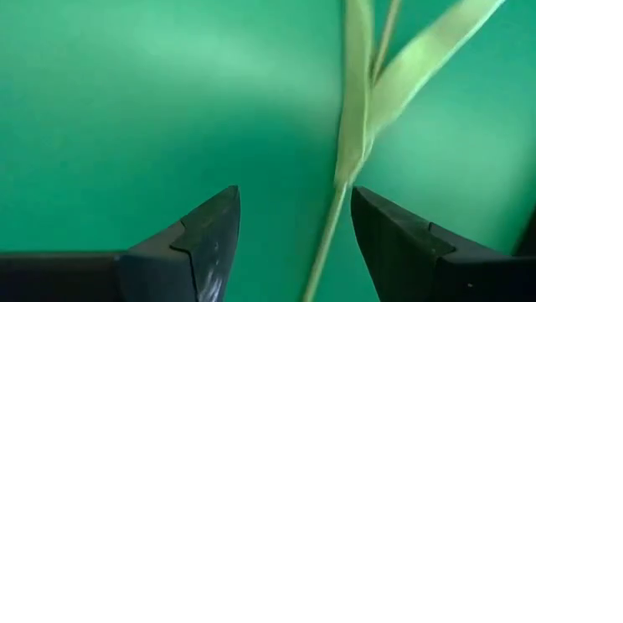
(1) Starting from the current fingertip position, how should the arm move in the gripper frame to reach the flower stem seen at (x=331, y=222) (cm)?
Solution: 2.0 to the right, 2.5 down, 2.1 forward
